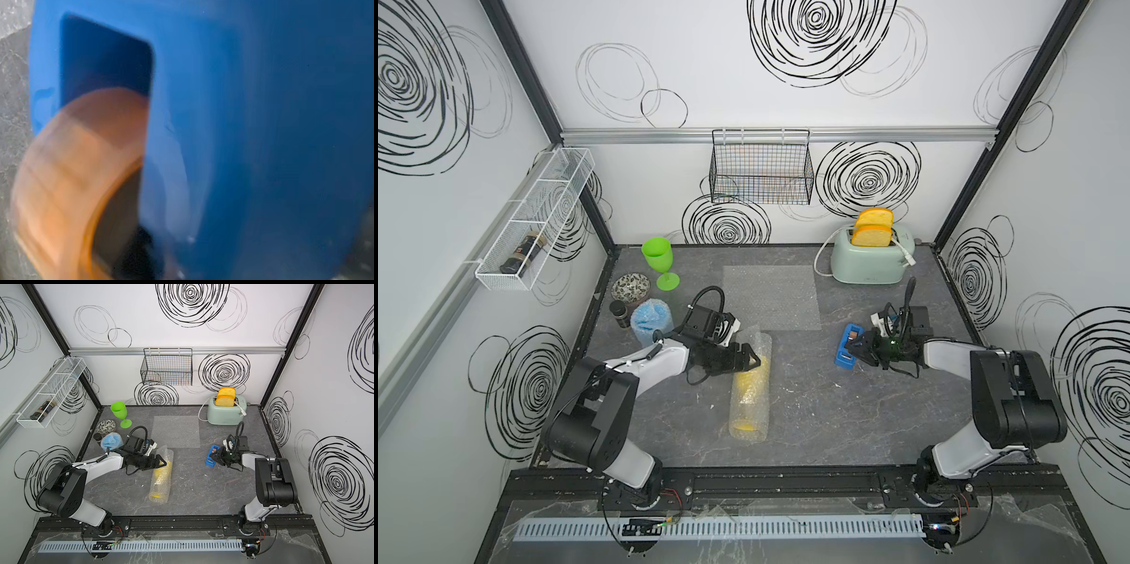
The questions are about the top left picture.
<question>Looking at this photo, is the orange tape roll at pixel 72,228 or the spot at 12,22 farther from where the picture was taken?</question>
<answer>The spot at 12,22 is the more distant one.</answer>
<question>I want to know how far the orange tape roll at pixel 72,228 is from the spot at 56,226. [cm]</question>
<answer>Looks like 0.4cm.</answer>
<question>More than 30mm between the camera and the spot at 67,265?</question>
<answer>Yes</answer>
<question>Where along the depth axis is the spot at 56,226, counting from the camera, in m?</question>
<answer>Roughly 0.063m from the viewpoint.</answer>
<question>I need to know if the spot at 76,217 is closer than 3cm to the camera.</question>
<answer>No</answer>
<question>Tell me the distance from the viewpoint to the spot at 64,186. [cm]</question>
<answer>6.4cm.</answer>
